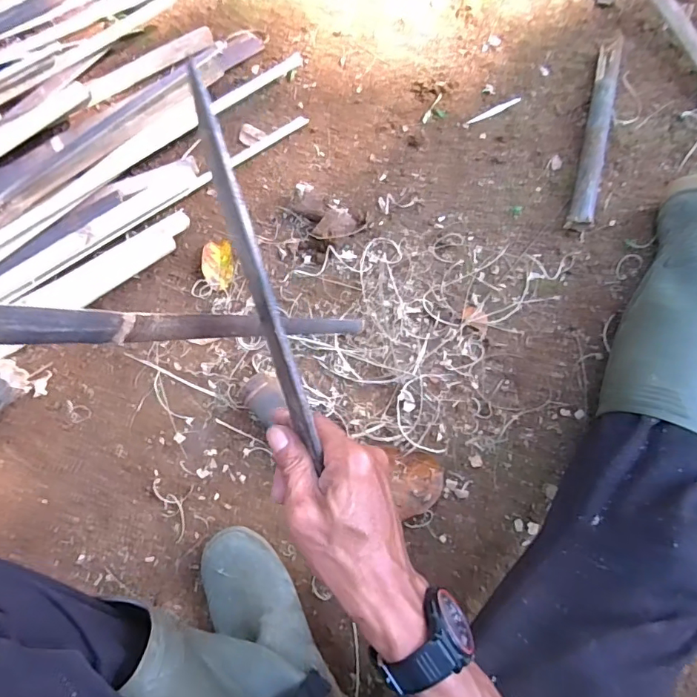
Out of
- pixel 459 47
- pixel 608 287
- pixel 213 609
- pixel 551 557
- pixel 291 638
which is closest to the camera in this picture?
pixel 551 557

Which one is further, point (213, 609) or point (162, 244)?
point (162, 244)

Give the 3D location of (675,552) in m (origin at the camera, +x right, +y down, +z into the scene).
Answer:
(0.264, 0.165, 0.388)

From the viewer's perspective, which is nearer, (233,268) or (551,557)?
(551,557)

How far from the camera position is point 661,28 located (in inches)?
29.66

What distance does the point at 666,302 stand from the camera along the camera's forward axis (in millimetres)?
540

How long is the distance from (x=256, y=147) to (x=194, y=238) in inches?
6.89

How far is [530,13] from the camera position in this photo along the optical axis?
31.06 inches

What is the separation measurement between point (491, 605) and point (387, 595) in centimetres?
21.3

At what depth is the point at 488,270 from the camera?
66.2 centimetres

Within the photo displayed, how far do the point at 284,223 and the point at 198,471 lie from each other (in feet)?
1.241

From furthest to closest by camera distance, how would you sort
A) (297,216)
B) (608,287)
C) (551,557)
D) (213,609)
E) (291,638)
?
(297,216) → (608,287) → (213,609) → (291,638) → (551,557)

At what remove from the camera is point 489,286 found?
2.162 ft

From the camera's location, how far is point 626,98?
71.8 centimetres

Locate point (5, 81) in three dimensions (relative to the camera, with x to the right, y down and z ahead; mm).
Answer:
(-555, -431, 776)

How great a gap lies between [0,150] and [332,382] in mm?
621

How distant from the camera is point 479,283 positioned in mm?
659

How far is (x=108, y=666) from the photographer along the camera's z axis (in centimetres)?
32.9

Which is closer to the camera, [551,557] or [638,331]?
[551,557]

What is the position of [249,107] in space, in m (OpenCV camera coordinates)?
(-0.159, -0.386, 0.770)

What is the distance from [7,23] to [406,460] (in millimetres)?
1006

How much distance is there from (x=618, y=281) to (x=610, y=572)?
0.399 meters

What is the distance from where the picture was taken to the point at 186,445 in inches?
25.10
